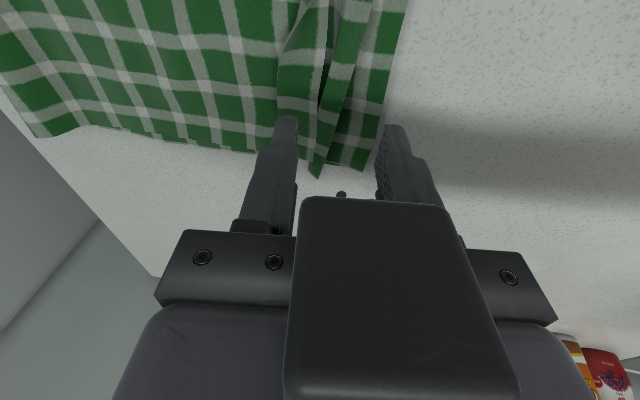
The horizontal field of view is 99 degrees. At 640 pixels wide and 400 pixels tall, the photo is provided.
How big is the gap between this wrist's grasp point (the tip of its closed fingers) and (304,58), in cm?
7.1

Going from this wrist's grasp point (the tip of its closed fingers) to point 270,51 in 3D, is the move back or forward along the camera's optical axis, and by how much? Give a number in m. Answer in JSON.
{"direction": "forward", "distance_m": 0.031}

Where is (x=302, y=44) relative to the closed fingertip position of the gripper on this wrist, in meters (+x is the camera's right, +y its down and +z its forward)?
(-0.021, -0.067, 0.023)

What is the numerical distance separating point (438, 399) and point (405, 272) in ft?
0.056

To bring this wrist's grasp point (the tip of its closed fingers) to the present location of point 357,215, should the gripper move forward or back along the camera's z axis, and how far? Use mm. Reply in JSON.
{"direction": "back", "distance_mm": 101}

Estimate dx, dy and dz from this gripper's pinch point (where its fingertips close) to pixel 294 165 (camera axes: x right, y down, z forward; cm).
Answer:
(-2.1, 1.8, -3.9)

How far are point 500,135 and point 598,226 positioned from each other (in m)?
0.159

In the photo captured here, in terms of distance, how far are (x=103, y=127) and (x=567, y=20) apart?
14.51 inches

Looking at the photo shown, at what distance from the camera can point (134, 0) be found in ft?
0.585

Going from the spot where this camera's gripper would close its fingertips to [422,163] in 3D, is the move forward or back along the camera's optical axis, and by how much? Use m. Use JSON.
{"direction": "back", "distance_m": 0.033}

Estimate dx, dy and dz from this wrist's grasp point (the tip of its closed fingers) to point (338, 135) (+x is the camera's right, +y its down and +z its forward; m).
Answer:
(0.005, -0.022, 0.078)

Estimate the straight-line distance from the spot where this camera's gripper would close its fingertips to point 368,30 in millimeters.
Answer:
77

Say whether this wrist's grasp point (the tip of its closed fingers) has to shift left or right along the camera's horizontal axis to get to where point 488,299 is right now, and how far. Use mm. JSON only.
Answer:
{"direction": "right", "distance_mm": 31}

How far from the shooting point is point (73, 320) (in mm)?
549

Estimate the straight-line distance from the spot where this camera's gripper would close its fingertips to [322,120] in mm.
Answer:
60

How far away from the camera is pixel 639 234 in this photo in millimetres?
265

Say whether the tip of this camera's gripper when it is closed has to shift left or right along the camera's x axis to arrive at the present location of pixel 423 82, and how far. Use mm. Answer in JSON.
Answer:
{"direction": "right", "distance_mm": 62}

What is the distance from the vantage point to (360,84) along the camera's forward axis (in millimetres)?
197

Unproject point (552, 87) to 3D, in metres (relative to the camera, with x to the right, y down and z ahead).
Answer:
(0.152, -0.073, 0.181)

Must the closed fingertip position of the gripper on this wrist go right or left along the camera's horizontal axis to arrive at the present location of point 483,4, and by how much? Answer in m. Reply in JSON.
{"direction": "right", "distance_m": 0.081}
